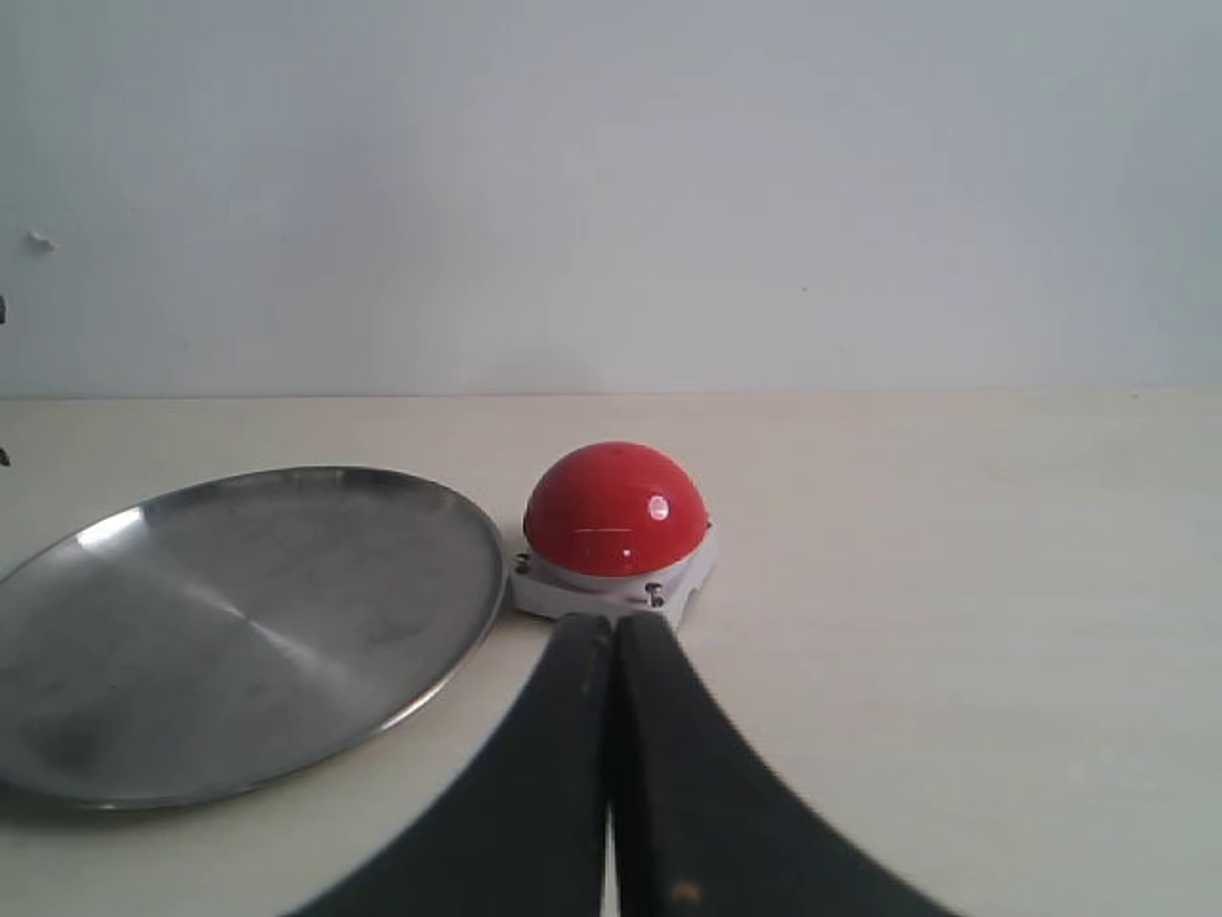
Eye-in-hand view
- Tell me if the red button near column 613, row 511 would slide into a 5 inches opening without touching the sides. Answer yes or no.
= Yes
